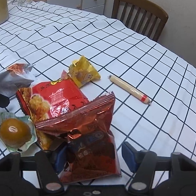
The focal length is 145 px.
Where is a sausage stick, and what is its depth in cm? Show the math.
Position in the image: (129, 89)
Edge pixels: (109, 75), (151, 103)
Apparent size = √((151 − 109)² + (103 − 75)²) = 50 px
Physical size ≈ 9.3 cm
Depth = focal length × physical size / apparent size = 145 × 9.3 / 50 = 27.0 cm
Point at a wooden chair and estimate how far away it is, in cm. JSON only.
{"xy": [138, 23], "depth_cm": 91.4}
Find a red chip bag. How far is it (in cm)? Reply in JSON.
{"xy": [53, 99], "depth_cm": 16.0}
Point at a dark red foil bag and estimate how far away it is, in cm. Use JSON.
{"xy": [88, 134], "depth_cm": 12.1}
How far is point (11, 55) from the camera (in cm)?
27.7
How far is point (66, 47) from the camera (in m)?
0.32
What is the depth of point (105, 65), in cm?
29.3
